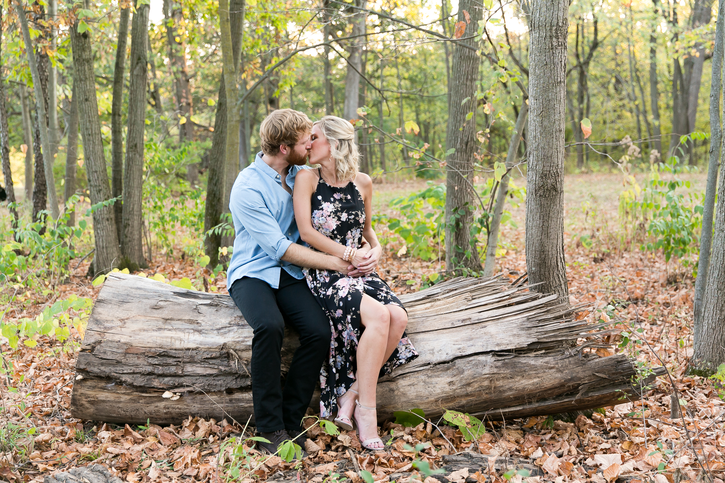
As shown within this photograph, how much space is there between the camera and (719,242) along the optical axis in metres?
3.34

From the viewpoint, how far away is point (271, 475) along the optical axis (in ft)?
8.34

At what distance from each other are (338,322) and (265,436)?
75cm

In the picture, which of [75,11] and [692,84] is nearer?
[75,11]

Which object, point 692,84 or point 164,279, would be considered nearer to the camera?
point 164,279

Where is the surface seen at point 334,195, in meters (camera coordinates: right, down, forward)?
(-0.18, -0.29, 3.13)

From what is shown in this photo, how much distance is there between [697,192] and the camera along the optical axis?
34.0 ft

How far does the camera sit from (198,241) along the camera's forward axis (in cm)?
747

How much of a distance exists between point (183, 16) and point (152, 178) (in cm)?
334

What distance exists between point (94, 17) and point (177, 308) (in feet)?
16.9

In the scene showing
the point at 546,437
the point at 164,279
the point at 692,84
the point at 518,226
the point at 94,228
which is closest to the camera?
the point at 546,437

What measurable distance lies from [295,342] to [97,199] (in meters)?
4.88

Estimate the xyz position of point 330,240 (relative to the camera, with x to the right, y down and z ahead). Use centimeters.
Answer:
(-20, -1, 308)

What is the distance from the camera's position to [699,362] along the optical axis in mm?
3549

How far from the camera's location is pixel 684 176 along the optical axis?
49.5 ft

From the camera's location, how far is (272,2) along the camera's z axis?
878 centimetres

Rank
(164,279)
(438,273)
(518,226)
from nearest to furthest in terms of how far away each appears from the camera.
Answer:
1. (164,279)
2. (438,273)
3. (518,226)

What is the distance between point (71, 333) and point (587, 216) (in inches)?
319

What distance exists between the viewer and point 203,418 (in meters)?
3.02

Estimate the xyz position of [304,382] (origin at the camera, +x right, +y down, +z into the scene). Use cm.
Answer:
(-34, 82, 284)

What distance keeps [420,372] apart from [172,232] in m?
5.70

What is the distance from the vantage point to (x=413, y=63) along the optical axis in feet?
74.4

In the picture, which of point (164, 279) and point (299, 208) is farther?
point (164, 279)
